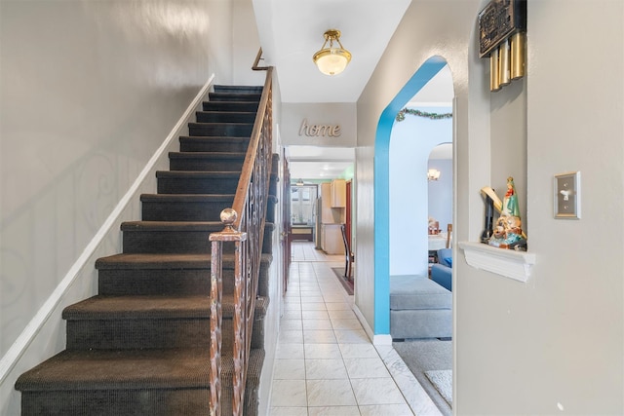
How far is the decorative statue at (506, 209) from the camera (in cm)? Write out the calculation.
Opposite edges: (510, 176), (510, 249)
Real size ≈ 28.4 cm
Size in the image = 249 - 176 = 73 px
Focal length ≈ 300 px
Depth = focal length * real size / size in the image = 300 * 28.4 / 73 = 116.7 cm
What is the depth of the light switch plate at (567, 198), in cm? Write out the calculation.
Opposite edges: (567, 173), (567, 218)
Real size ≈ 13.2 cm
Size in the image = 218 - 173 = 45 px
Depth = focal length * real size / size in the image = 300 * 13.2 / 45 = 88.0 cm
